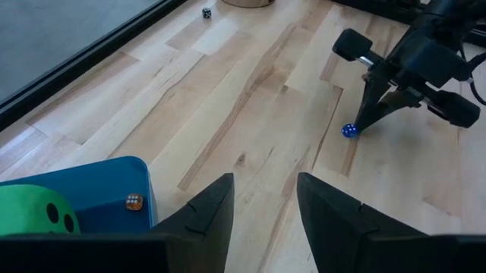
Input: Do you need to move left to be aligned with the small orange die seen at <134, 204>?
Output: Yep.
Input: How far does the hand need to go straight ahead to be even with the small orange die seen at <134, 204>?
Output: 11.7 cm.
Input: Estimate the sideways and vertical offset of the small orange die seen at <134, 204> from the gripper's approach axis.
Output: 12.5 cm to the left / 9.5 cm down.
